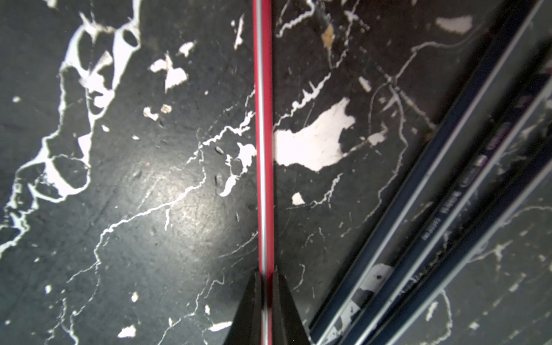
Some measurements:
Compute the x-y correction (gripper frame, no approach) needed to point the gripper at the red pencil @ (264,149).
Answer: left: 0.2 centimeters, up: 6.0 centimeters
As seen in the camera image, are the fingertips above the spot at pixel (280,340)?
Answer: yes
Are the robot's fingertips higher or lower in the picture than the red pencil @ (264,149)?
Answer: lower
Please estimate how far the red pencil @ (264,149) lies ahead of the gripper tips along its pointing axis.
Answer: 1.5 centimeters
